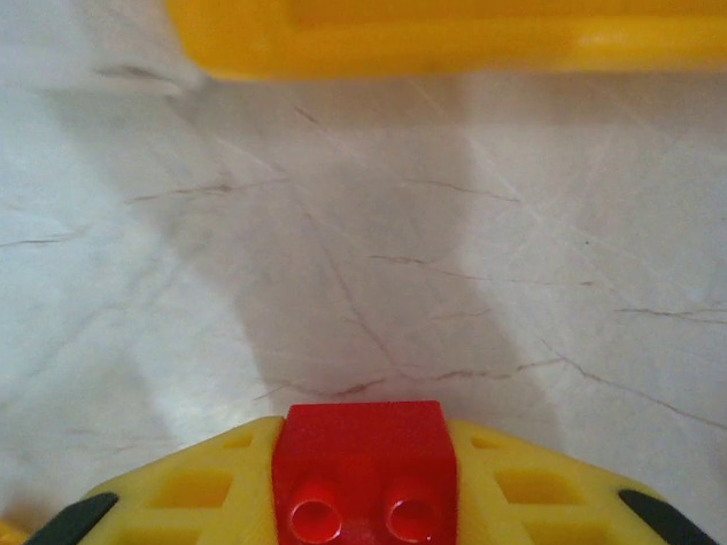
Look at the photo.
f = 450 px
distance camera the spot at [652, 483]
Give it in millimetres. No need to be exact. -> ~103 millimetres
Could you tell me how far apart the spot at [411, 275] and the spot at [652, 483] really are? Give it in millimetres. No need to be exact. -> ~74 millimetres
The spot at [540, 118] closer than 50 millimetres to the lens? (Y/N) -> N
